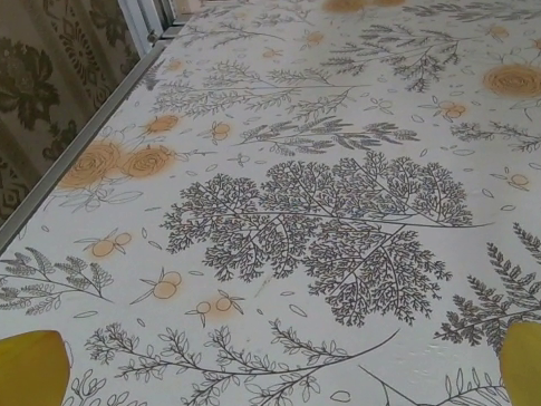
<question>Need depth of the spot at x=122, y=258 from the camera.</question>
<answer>22.1 cm.</answer>
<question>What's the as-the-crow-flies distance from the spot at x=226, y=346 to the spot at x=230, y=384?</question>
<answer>1.6 cm.</answer>
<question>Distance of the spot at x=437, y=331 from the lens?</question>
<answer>17.0 cm.</answer>
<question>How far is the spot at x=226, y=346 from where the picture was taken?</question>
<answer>18.0 cm.</answer>
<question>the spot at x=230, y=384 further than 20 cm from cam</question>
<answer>No.</answer>
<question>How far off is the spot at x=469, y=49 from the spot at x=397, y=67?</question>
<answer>5.5 cm.</answer>
